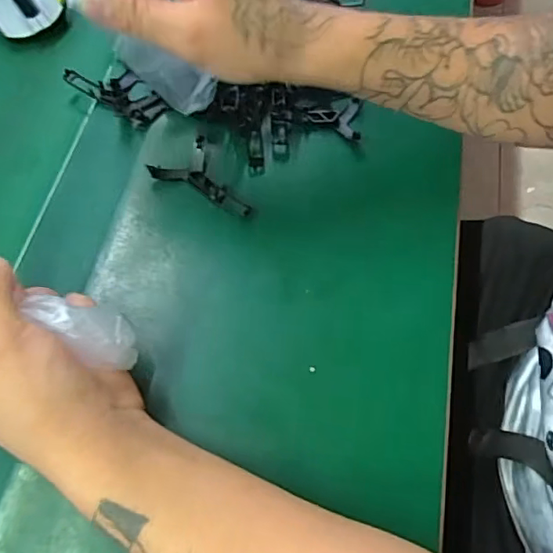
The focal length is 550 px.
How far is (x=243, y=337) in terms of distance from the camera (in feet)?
1.199

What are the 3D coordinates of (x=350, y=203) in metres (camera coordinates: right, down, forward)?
(0.058, -0.057, 0.422)

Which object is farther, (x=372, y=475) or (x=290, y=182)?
(x=290, y=182)

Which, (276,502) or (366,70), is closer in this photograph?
(276,502)

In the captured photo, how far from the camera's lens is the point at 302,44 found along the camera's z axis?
12.63 inches

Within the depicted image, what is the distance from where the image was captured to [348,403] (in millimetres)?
353

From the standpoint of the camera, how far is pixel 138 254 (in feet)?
1.269

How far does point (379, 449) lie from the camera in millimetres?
341

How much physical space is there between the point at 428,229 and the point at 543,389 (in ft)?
0.464

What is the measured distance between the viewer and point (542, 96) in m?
0.348

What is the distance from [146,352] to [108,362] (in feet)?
0.157

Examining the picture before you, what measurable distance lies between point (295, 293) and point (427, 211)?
0.422 ft

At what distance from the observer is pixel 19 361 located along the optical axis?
257mm

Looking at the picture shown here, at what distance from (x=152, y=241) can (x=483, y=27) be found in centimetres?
26.6

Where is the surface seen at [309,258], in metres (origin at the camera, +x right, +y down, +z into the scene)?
(0.024, -0.013, 0.397)

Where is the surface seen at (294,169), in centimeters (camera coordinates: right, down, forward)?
(1.4, -8.4, 43.0)

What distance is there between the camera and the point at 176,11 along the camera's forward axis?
11.82 inches

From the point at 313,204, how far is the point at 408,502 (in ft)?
0.712

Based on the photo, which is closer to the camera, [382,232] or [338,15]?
[338,15]

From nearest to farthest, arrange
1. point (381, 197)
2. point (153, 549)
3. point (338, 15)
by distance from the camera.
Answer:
point (153, 549)
point (338, 15)
point (381, 197)

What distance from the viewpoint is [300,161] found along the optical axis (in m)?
0.435

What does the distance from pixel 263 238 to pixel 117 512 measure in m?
0.206

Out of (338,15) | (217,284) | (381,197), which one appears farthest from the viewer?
(381,197)
